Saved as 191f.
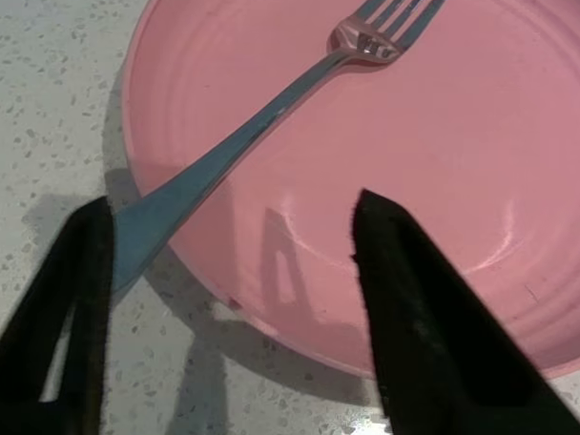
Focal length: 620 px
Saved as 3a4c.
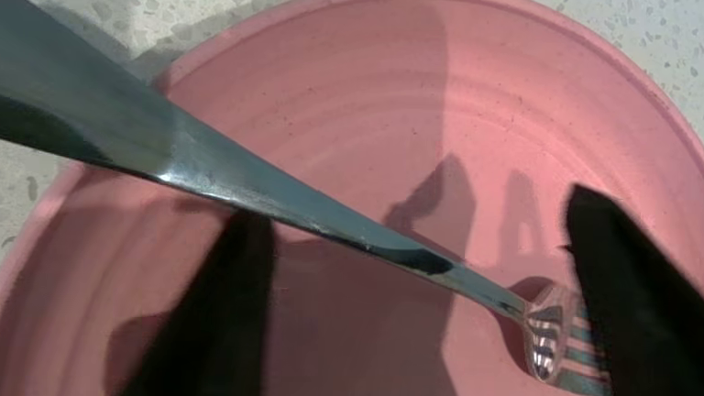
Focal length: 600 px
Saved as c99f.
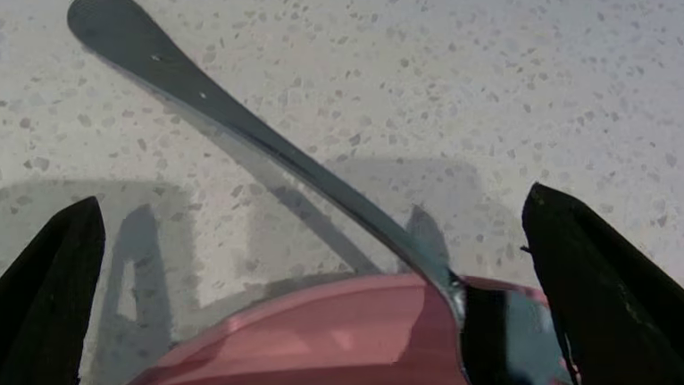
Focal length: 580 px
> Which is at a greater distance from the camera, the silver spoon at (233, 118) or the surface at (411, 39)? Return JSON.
{"result": "surface at (411, 39)"}
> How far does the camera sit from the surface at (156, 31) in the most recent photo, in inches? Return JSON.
{"result_in": 7}
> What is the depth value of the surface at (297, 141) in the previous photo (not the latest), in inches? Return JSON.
{"result_in": 5}
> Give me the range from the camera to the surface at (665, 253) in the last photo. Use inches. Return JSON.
{"result_in": 7}
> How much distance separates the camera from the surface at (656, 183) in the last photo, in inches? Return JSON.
{"result_in": 8}
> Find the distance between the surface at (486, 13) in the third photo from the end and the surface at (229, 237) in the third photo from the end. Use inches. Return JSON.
{"result_in": 6}
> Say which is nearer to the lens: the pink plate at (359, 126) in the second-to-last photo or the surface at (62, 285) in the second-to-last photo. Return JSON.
{"result": "surface at (62, 285) in the second-to-last photo"}
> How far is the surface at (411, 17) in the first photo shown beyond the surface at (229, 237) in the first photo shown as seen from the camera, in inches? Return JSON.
{"result_in": 2}
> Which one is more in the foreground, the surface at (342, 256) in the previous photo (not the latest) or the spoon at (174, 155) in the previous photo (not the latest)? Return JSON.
{"result": "spoon at (174, 155) in the previous photo (not the latest)"}
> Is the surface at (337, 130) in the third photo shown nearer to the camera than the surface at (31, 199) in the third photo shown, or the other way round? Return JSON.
{"result": "surface at (31, 199) in the third photo shown"}
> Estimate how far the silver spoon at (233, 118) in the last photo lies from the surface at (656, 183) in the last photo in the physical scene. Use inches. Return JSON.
{"result_in": 5}
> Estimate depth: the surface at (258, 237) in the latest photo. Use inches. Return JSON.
{"result_in": 6}
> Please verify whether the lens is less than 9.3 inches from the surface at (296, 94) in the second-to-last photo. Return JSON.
{"result": true}
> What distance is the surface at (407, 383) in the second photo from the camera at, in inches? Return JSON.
{"result_in": 5}
